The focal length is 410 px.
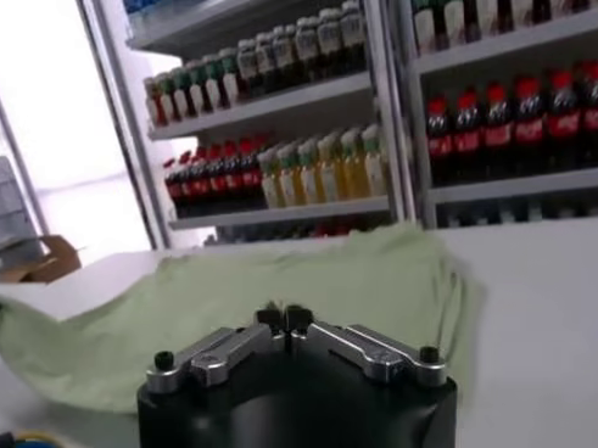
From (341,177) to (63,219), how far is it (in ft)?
8.096

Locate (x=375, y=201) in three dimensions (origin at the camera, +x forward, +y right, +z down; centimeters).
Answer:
(121.5, 22.5, -6.6)

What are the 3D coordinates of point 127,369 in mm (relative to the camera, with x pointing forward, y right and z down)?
(450, -198, 168)

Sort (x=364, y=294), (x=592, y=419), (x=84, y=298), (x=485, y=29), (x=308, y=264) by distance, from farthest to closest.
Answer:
(x=485, y=29) > (x=84, y=298) > (x=308, y=264) > (x=364, y=294) > (x=592, y=419)

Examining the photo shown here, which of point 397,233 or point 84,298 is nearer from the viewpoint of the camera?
point 397,233

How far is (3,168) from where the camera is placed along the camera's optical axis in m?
2.894

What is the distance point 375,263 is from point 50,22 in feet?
8.878

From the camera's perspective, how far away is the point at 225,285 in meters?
0.633

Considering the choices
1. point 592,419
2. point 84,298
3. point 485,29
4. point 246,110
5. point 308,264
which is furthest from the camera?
point 246,110

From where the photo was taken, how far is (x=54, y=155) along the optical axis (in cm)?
270.3

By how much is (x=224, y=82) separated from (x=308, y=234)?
61.0 cm

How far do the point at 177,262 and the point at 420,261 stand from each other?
0.452m

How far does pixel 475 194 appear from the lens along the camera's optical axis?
1.108 m

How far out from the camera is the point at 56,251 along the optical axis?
2849 mm

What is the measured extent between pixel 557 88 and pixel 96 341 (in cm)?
112.5

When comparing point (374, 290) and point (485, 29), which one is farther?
point (485, 29)

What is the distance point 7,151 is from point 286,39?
103.90 inches

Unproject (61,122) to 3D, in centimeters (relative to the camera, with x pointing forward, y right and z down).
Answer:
(258.1, -157.8, -67.5)

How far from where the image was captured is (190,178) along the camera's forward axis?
58.84 inches

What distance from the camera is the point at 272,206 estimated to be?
1.391m

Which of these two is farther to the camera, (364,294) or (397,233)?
(397,233)

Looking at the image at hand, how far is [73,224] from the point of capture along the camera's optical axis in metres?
2.851

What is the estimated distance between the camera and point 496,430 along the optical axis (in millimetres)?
288
